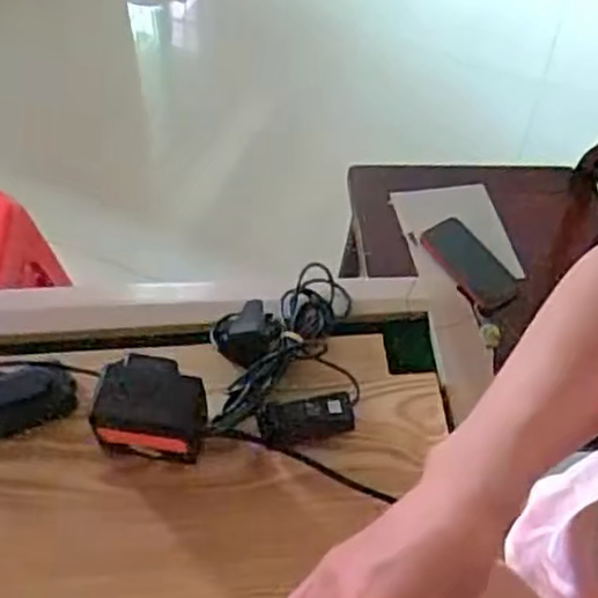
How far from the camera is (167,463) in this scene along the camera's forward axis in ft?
2.034

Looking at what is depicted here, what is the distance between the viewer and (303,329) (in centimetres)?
67.0

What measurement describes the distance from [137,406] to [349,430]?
0.172 meters

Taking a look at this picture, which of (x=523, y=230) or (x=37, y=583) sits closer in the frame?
(x=37, y=583)

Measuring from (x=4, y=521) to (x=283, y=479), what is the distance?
21.1 centimetres

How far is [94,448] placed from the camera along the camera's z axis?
0.630 m

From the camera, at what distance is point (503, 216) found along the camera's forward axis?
1206 mm

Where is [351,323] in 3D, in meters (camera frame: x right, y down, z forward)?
(0.048, 0.021, 0.689)

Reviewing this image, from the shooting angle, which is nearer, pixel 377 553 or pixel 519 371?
pixel 377 553

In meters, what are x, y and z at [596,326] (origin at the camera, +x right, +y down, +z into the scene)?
(0.172, 0.016, 0.437)

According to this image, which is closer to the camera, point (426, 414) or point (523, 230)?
point (426, 414)

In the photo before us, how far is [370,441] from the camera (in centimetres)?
63.4

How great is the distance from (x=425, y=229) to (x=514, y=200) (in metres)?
0.164

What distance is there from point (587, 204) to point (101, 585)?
94.8 cm

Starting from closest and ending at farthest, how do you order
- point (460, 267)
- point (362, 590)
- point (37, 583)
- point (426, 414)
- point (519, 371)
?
point (362, 590) < point (519, 371) < point (37, 583) < point (426, 414) < point (460, 267)

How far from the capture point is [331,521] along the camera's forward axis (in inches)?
23.94

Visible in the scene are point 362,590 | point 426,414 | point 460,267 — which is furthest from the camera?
point 460,267

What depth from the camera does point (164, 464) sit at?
0.619m

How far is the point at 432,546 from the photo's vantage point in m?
0.351

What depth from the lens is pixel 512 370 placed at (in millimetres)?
436

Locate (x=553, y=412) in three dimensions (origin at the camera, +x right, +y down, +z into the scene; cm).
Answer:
(13.5, 5.9, 40.3)

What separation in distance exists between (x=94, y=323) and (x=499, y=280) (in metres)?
0.670

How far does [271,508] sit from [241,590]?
63 mm
